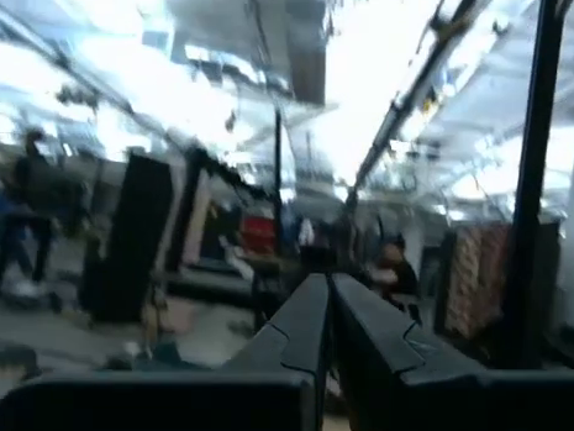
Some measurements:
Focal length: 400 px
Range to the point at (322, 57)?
Estimated at 382 cm.

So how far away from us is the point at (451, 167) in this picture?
455 cm.

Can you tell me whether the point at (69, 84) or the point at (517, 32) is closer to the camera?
The point at (517, 32) is closest.

